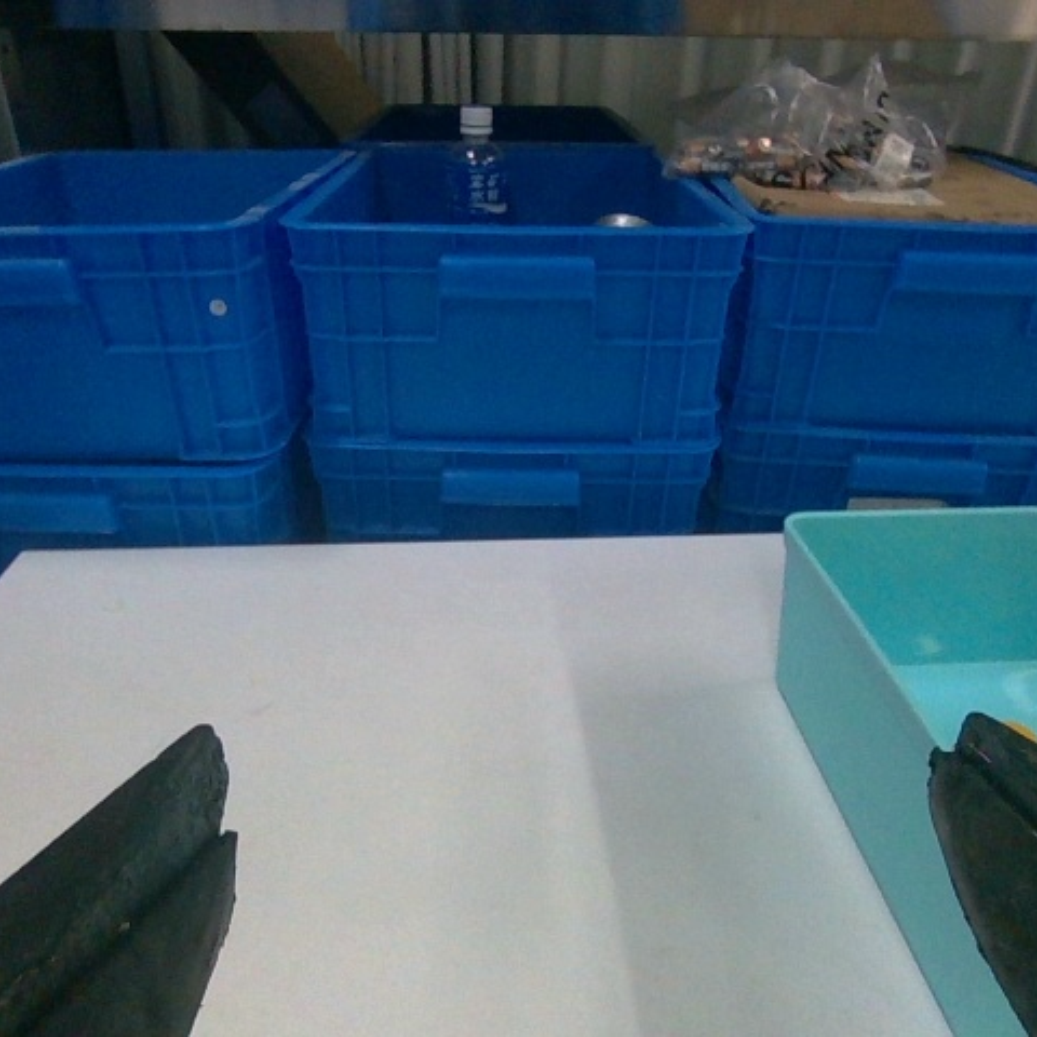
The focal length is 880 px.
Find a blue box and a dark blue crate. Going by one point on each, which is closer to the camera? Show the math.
Blue box: at (541, 329), depth ~ 60.8 cm
Dark blue crate: at (400, 491), depth ~ 67.4 cm
Comparison: 60.8 < 67.4
Answer: blue box
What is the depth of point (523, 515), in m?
0.678
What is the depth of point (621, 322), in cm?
60.8
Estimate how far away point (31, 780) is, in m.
0.432
